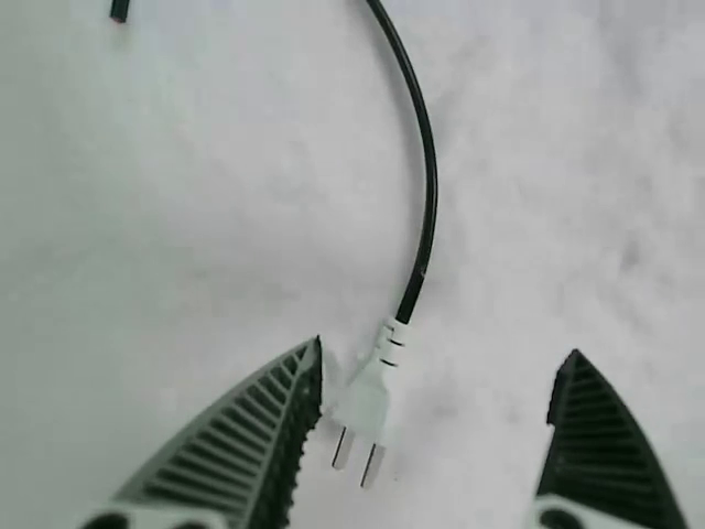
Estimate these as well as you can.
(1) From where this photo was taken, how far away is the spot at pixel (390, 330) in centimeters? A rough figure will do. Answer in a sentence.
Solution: That's 17cm.
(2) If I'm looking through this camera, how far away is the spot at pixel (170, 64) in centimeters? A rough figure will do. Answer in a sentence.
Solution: Its depth is about 16cm.
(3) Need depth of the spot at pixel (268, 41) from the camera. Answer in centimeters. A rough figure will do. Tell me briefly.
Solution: 16cm or so.
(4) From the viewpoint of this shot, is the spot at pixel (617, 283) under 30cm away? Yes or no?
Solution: Yes
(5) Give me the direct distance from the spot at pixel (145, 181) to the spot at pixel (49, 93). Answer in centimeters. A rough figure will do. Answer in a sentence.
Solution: That's roughly 4cm.
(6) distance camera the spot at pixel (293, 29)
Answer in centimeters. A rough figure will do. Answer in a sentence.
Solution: The camera is 16cm from the spot at pixel (293, 29).
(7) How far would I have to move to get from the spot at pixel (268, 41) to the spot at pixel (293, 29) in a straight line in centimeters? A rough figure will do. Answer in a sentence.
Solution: My estimate is 1cm.
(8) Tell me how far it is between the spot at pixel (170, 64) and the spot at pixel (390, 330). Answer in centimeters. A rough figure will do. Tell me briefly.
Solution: Approximately 11cm.
